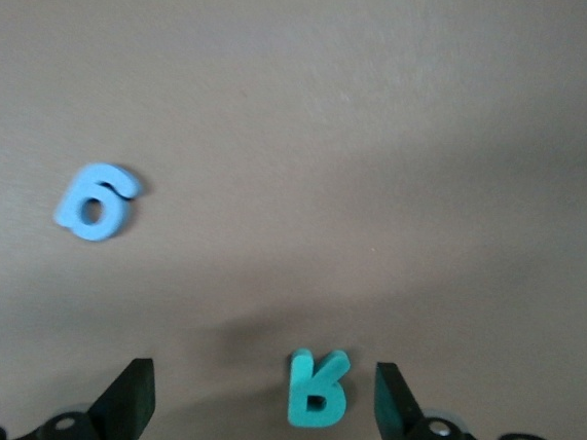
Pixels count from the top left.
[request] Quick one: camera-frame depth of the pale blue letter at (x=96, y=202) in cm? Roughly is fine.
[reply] 17 cm
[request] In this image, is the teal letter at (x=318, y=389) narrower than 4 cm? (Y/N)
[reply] Y
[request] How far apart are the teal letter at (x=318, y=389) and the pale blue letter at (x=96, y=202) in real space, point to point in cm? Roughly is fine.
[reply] 12 cm
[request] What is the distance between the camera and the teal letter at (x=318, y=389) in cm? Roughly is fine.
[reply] 17 cm
